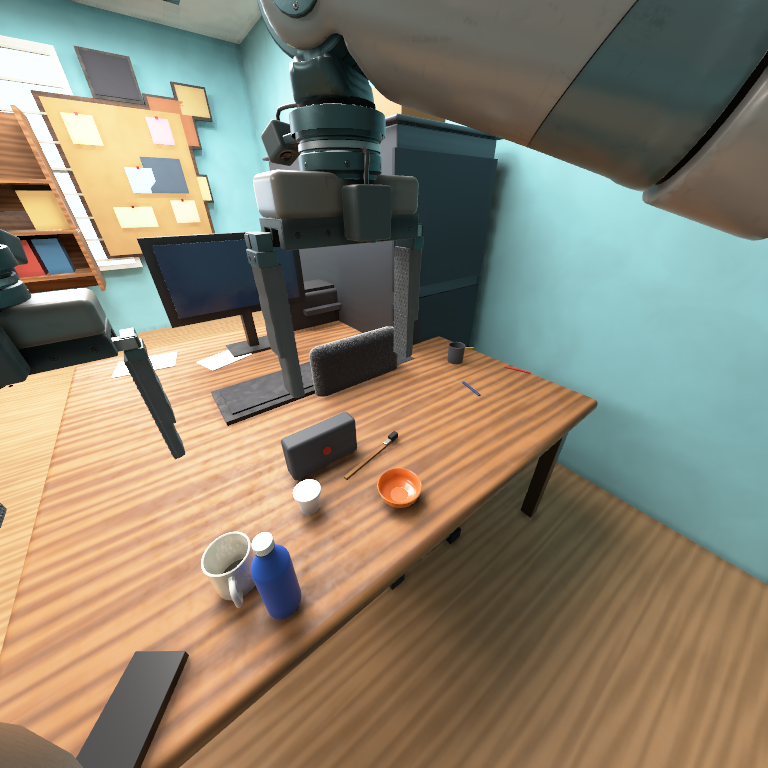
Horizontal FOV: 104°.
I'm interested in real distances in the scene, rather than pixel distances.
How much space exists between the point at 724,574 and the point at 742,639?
28.0 cm

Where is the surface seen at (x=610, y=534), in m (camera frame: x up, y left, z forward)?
(-0.757, -1.139, 1.496)

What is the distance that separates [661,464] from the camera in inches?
57.58

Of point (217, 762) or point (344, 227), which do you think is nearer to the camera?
point (344, 227)

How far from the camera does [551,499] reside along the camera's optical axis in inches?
65.94

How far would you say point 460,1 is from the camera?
144mm

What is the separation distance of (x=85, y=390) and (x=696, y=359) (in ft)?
8.608

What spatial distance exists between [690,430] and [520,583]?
102.2cm

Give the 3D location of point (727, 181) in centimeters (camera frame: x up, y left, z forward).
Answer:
(9.4, -15.9, 13.8)

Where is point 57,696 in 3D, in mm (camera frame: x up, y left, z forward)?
(-518, 541, 493)

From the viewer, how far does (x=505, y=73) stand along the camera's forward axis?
0.153 m

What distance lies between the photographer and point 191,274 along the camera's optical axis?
4.429ft

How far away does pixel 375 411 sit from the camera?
1160mm

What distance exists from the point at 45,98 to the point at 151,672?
15.168 ft

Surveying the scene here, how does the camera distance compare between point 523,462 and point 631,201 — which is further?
point 631,201

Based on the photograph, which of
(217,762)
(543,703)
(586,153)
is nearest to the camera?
(586,153)

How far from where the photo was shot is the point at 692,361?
1.254 m

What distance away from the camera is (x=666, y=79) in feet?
0.432

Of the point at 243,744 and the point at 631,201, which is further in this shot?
the point at 631,201

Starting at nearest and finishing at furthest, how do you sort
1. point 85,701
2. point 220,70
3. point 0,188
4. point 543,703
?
point 85,701, point 543,703, point 0,188, point 220,70

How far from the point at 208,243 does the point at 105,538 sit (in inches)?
46.80

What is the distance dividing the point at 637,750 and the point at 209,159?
219.23 inches

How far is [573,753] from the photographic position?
0.904 meters
